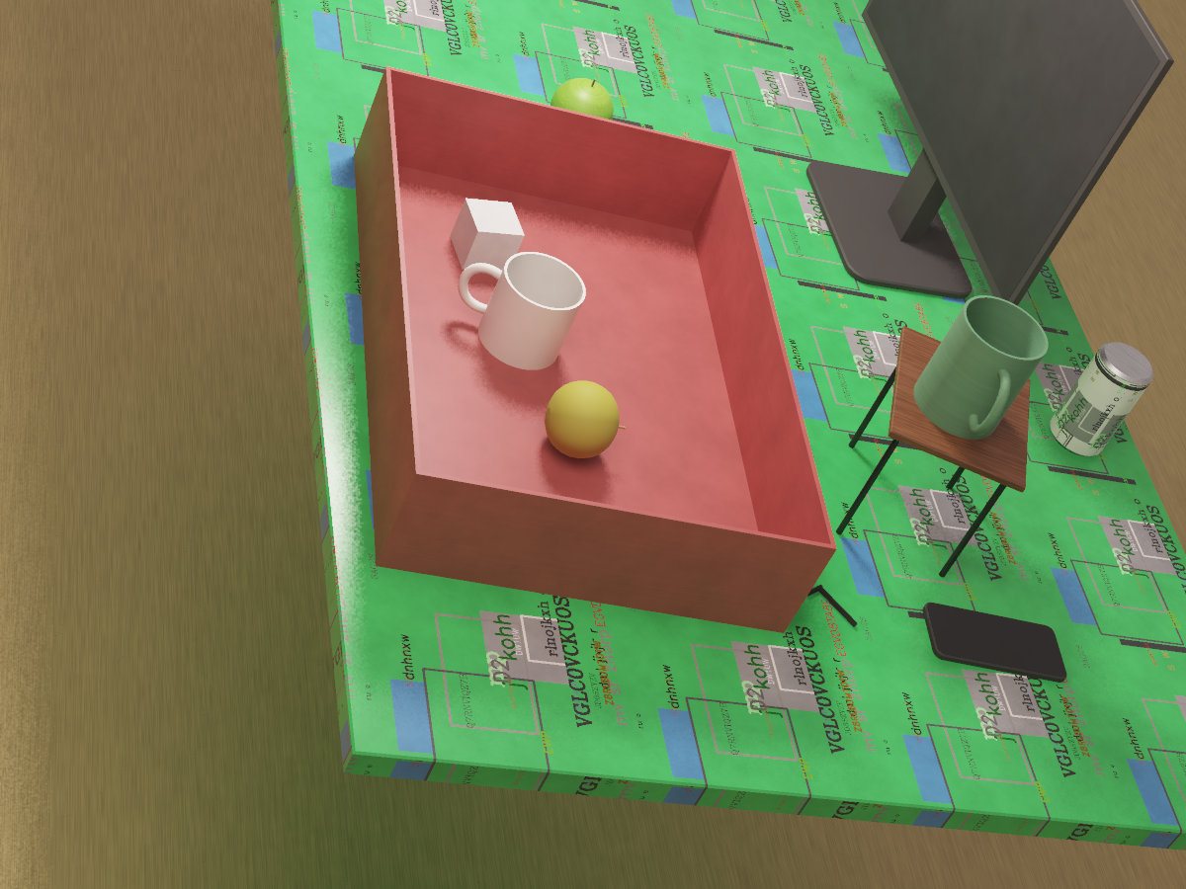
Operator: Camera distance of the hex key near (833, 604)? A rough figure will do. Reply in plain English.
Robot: The camera is 7 ft from the hex key near (833, 604).
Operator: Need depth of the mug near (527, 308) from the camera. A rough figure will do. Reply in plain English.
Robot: I'd estimate 7 ft.
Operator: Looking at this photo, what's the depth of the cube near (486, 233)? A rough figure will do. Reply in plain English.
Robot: About 7 ft from the camera.
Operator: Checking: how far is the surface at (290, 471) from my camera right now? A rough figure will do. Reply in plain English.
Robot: Approximately 10 ft.
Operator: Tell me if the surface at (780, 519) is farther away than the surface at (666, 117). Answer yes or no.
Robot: No.
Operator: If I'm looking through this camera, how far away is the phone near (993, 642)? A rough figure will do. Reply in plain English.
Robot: The depth is 7 ft.
